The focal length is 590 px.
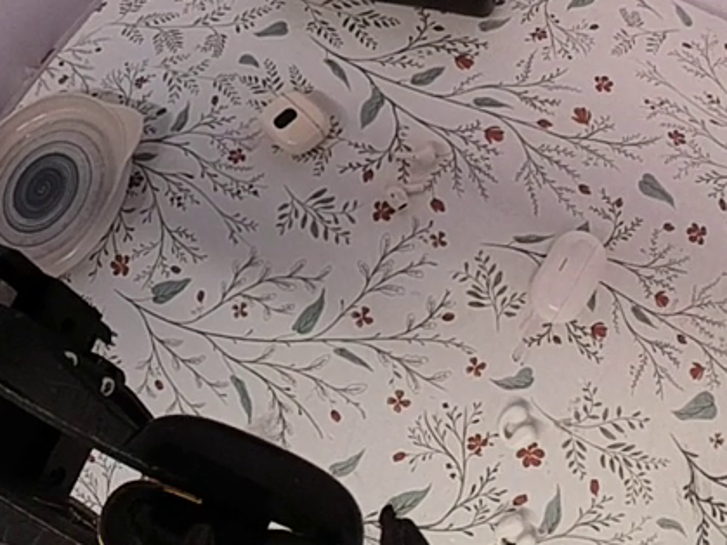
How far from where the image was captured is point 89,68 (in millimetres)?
515

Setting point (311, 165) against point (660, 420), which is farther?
point (311, 165)

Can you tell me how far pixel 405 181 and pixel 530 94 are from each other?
0.417 ft

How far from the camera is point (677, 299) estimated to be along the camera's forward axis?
0.38m

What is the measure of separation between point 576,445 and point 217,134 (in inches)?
14.10

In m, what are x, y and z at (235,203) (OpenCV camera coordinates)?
(-0.098, -0.052, 0.441)

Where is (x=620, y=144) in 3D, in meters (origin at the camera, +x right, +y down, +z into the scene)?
(0.199, -0.095, 0.420)

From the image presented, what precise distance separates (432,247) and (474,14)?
0.20 m

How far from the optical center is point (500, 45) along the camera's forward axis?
1.519 feet

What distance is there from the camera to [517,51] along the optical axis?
1.509ft

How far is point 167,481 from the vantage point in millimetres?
113

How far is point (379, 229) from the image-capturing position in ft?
1.38

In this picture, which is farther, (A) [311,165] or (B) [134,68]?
(B) [134,68]

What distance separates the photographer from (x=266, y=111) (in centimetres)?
44.3

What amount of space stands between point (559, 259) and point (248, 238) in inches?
8.69

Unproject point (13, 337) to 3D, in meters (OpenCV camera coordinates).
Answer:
(-0.093, 0.019, 0.138)

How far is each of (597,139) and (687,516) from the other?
277 millimetres

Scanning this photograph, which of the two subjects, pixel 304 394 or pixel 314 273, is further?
pixel 314 273

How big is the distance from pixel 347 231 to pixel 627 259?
20.2cm

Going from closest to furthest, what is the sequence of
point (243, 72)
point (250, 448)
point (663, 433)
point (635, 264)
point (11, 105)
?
point (250, 448) < point (663, 433) < point (635, 264) < point (243, 72) < point (11, 105)

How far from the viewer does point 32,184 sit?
1.518 feet

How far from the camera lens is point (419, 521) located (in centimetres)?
35.1

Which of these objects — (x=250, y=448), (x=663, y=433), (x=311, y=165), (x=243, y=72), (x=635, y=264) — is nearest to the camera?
(x=250, y=448)
